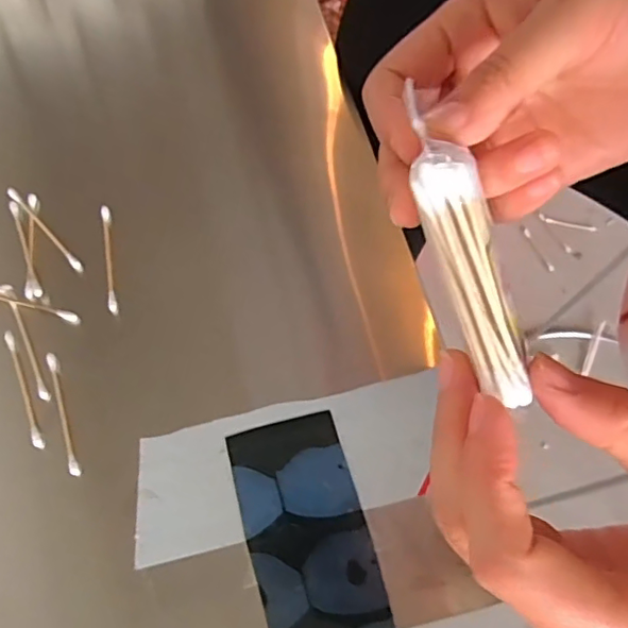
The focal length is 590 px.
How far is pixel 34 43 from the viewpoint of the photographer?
497 millimetres

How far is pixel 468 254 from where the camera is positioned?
164 millimetres

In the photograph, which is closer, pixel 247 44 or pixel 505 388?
pixel 505 388

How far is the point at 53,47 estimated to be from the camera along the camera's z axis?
504mm

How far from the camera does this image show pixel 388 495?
0.308 m

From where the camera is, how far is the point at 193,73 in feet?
1.791

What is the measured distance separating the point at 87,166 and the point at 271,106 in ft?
0.585

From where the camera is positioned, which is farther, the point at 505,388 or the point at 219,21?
the point at 219,21

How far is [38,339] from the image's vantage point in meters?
0.335

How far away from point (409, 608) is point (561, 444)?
0.537 meters

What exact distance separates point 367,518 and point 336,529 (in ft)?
0.057

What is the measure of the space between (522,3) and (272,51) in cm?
38.3

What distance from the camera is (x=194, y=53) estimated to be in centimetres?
53.9

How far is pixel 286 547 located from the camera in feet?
0.973

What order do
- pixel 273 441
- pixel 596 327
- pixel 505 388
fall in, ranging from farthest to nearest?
1. pixel 596 327
2. pixel 273 441
3. pixel 505 388

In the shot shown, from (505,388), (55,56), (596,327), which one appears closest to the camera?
(505,388)

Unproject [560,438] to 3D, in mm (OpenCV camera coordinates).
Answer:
(309, 158, 758)

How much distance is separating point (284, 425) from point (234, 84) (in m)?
0.362

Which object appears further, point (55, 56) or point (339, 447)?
point (55, 56)

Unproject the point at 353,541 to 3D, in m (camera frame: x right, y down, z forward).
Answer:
(0.020, 0.117, 0.299)

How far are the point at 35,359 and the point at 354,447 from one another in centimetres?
18.7

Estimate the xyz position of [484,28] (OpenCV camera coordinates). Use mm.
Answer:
(56, -95, 210)

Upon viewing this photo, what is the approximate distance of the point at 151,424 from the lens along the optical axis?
34.4cm
